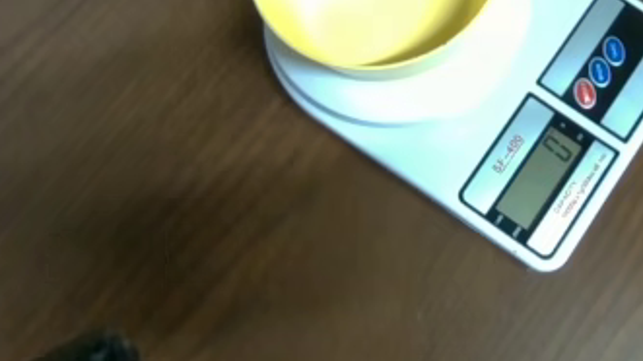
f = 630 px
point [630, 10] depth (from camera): 311 millimetres
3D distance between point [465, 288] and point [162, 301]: 159 millimetres
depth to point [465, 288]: 316 millimetres
